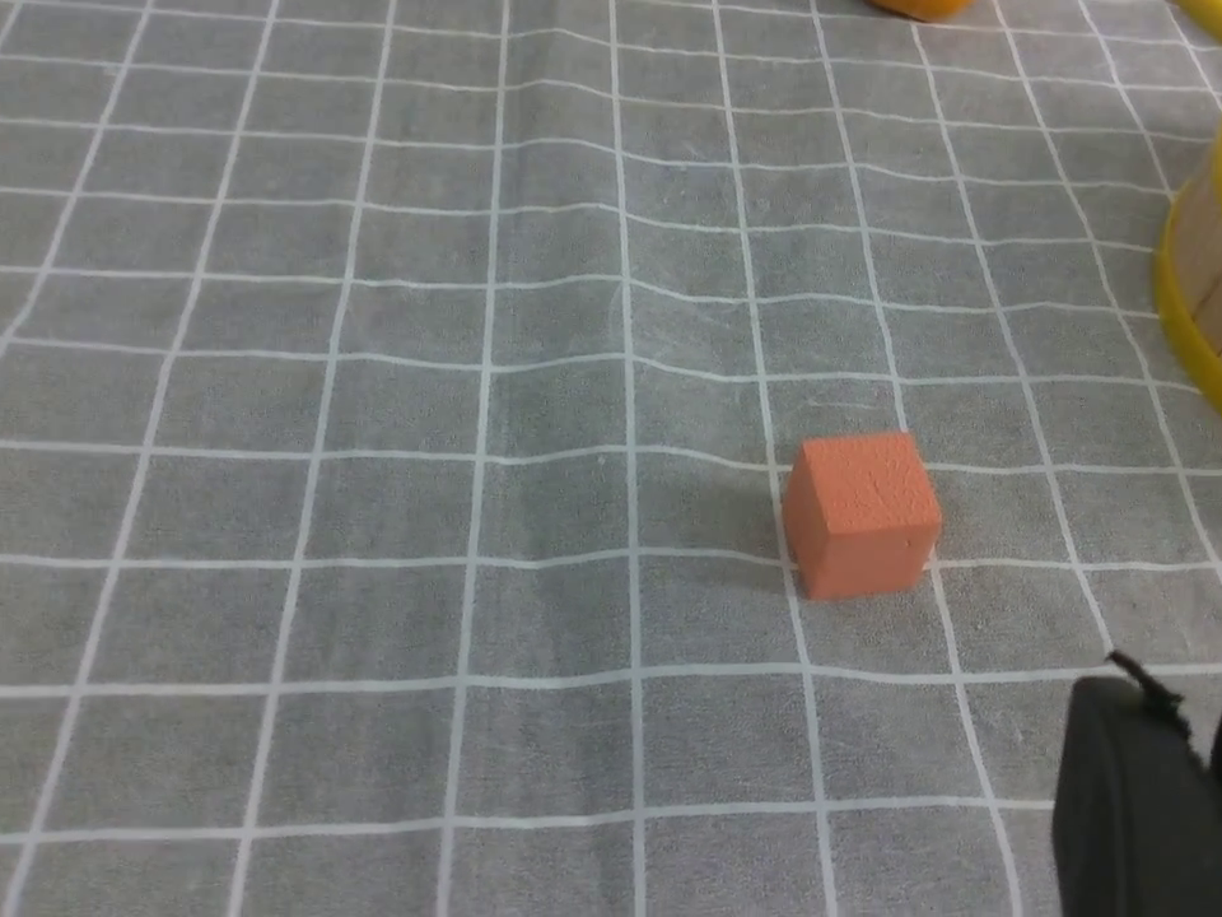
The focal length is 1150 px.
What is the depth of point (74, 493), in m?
0.33
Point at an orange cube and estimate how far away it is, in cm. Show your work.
Position in the image: (861, 512)
Edge pixels: (850, 435), (873, 595)
Size in the image = √((873 - 850)² + (595 - 435)²) = 162 px
Physical size ≈ 4.9 cm
Distance from the camera = focal length · physical size / size in the image = 1150 · 4.9 / 162 = 34.8 cm
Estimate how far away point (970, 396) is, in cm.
40.5
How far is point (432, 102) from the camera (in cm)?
46.8
